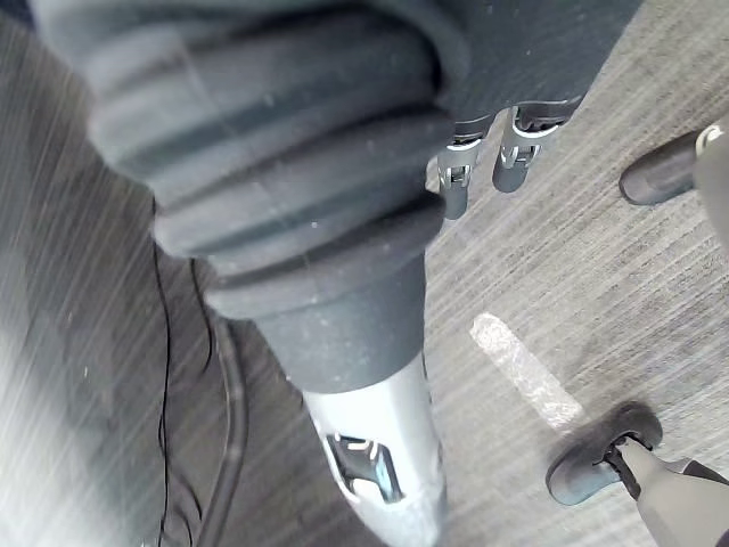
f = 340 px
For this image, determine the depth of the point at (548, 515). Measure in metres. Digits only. 0.630
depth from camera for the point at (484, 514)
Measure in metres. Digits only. 0.676
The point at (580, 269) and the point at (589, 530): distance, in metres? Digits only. 0.470
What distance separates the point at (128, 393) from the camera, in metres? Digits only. 1.064
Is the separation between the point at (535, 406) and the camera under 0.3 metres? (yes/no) no
